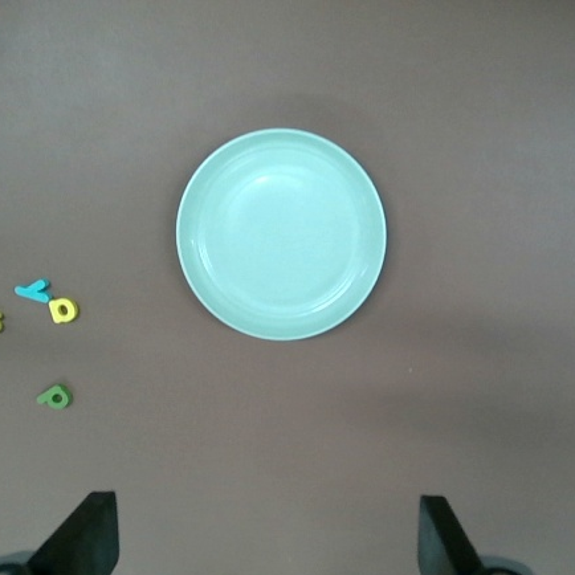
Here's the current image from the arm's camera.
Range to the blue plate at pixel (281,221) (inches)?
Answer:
about 19.8 inches
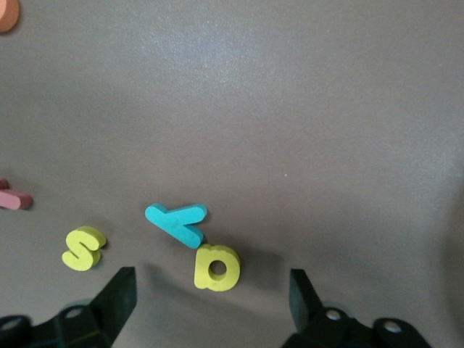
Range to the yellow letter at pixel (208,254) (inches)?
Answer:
about 6.1 inches
